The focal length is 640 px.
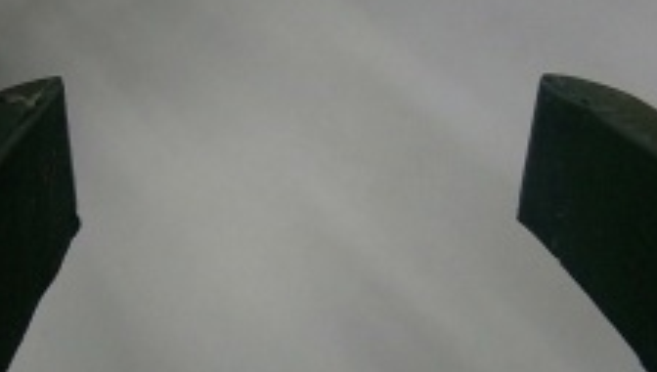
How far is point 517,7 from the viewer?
21.9cm

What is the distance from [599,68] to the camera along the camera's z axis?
20.5cm

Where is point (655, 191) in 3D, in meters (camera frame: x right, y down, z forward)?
(0.040, 0.000, 0.083)

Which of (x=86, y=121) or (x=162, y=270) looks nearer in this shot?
(x=162, y=270)

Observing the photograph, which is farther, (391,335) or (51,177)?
(391,335)

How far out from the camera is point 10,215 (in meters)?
0.077

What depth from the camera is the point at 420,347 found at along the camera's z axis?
0.592ft

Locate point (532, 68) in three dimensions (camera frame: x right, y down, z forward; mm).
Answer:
(64, -38, 208)

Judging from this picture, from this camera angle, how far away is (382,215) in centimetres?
19.7

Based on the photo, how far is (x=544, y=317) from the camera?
17.8 centimetres

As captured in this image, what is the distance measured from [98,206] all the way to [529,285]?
0.140m

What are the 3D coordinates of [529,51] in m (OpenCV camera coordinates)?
(0.064, -0.044, 0.211)

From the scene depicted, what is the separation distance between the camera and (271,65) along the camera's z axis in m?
0.227

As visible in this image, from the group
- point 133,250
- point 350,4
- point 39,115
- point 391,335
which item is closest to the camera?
point 39,115

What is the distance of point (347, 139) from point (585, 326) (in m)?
0.086

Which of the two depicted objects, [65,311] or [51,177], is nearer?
[51,177]

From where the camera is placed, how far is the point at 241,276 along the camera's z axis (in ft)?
0.646

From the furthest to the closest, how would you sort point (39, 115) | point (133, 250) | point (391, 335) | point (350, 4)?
point (350, 4) > point (133, 250) > point (391, 335) > point (39, 115)

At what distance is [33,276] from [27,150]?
17 mm

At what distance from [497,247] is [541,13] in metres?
0.083

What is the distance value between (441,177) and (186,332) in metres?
0.090

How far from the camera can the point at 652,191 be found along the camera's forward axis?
0.084 metres
